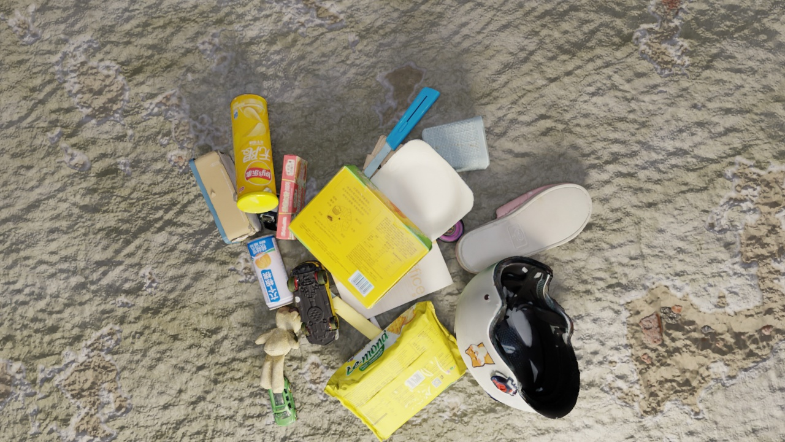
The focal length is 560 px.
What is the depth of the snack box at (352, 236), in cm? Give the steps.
Edges: (317, 193), (402, 278)
True span across the view ≈ 21.1 cm
Span in the image = √((402 - 317)² + (278 - 193)²) = 120 px
Distance from the camera = focal length × true span / span in the image = 560 × 21.1 / 120 = 98.5 cm
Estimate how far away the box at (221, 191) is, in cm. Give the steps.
Edges: (206, 153), (244, 240)
True span across the view ≈ 17.5 cm
Span in the image = √((244 - 206)² + (240 - 153)²) = 95 px
Distance from the camera = focal length × true span / span in the image = 560 × 17.5 / 95 = 103.2 cm
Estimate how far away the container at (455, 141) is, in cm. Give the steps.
Edges: (422, 138), (483, 124)
True span across the view ≈ 11.7 cm
Span in the image = √((483 - 422)² + (138 - 124)²) = 63 px
Distance from the camera = focal length × true span / span in the image = 560 × 11.7 / 63 = 104.0 cm
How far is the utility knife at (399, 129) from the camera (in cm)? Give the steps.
Edges: (433, 88), (365, 176)
True span across the view ≈ 20.8 cm
Span in the image = √((433 - 365)² + (176 - 88)²) = 111 px
Distance from the camera = focal length × true span / span in the image = 560 × 20.8 / 111 = 104.9 cm
